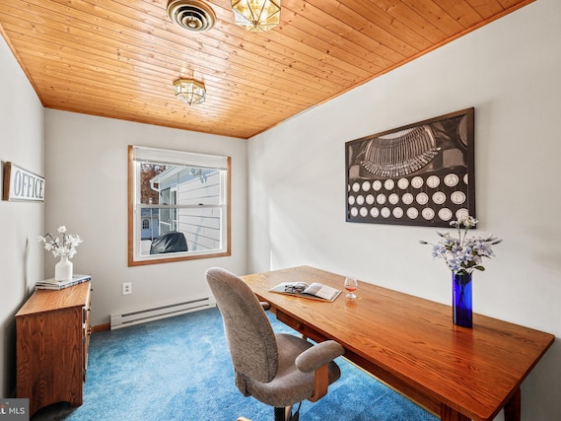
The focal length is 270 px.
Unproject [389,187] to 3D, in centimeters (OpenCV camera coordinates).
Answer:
(82, -17, 204)

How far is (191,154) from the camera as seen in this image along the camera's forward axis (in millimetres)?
3498

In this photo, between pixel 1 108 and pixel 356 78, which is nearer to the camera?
pixel 1 108

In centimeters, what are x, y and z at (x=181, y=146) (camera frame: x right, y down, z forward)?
(-128, -83, 346)

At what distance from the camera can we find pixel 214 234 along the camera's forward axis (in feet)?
12.7

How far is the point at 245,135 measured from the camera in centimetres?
386

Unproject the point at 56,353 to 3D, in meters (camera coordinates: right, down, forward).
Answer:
(-1.48, 0.94, 1.74)

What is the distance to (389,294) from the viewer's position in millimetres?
1918

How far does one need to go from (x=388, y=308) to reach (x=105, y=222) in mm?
2992

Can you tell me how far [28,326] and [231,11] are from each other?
2279 mm

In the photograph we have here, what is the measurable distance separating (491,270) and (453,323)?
41cm

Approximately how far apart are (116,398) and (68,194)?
207cm

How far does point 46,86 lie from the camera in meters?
2.26

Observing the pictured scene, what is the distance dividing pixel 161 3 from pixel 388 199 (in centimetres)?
187

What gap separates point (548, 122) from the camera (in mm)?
1362

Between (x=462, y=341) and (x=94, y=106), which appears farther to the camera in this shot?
(x=94, y=106)

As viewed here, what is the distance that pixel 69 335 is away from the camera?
1777 millimetres

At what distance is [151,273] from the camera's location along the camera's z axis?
128 inches

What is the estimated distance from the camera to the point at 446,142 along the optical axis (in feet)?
5.64

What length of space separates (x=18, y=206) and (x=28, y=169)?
0.40m

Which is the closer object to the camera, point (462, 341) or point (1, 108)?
point (462, 341)

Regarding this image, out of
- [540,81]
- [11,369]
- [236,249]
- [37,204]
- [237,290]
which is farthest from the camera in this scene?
[236,249]

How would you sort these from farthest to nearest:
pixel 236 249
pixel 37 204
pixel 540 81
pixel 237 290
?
pixel 236 249, pixel 37 204, pixel 540 81, pixel 237 290
